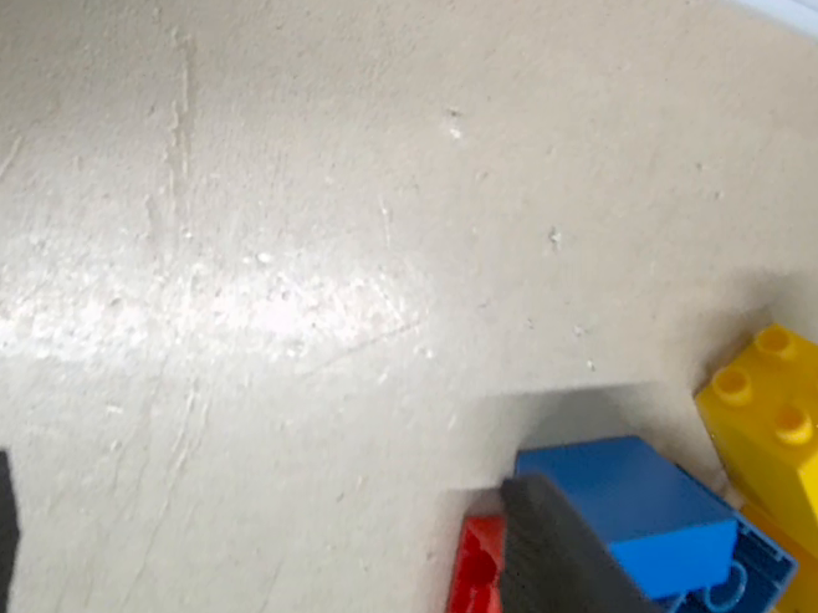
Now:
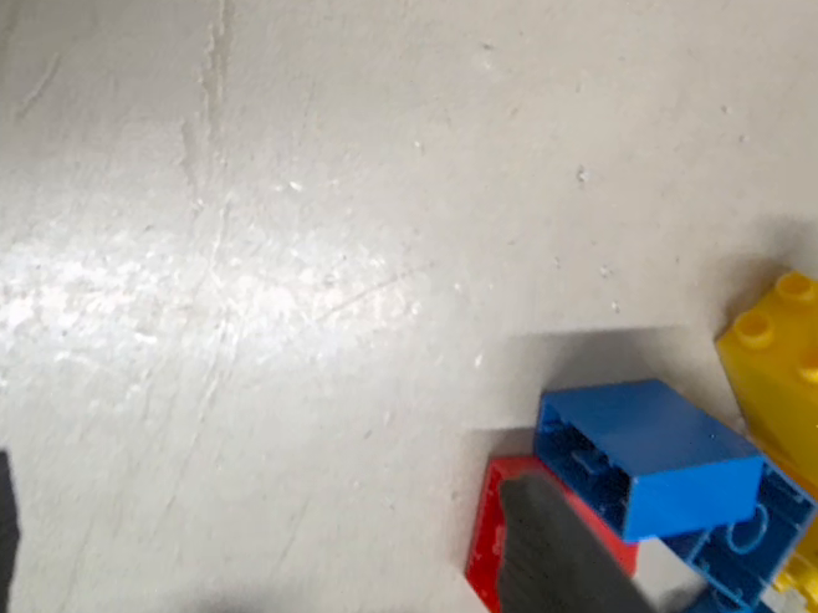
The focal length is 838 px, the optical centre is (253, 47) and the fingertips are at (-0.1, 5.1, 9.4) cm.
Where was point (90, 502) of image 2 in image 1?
[60, 572]
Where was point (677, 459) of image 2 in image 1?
[653, 522]
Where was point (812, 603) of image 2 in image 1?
out of view
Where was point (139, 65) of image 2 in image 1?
[103, 144]
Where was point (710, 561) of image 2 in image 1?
out of view
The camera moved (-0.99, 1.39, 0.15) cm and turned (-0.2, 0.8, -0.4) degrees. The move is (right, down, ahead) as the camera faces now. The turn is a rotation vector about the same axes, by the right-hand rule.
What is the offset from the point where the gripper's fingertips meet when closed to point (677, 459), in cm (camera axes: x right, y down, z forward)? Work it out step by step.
Same point in image 1: (653, 522)
Lens distortion: small
Without the rotation = (653, 522) rotated by (0.2, -0.8, 0.4) degrees = (635, 518)
Parallax in y = 518 − 459 = 59 px
Pixels from centre = 518 − 47 = 471 px
Depth = (focal length × move down − pixels from centre × move ahead) ÷ parallax = (838 × 1.39 − 471 × 0.15) ÷ 59 = (1164.82 − 70.65) ÷ 59 = 1094.17 ÷ 59 = 18.5 cm
Right of the camera ≈ 9.4 cm
Down from the camera ≈ 8.6 cm
Offset = (right, down, depth) − fingertips = (9.4, 8.6, 18.5) − (-0.1, 5.1, 9.4) = (9.5, 3.5, 9.1) cm
Is that point where the fingertips would close? no
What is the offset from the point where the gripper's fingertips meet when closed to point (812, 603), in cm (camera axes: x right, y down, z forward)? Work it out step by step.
Same point in image 1: out of view, so can't triangulate
Estimated depth ≈ 22.2 cm
Right of the camera ≈ 14.9 cm
Down from the camera ≈ 13.8 cm
Offset = (right, down, depth) − fingertips = (14.9, 13.8, 22.2) − (-0.1, 5.1, 9.4) = (15.0, 8.7, 12.8) cm
Is that point where the fingertips would close? no
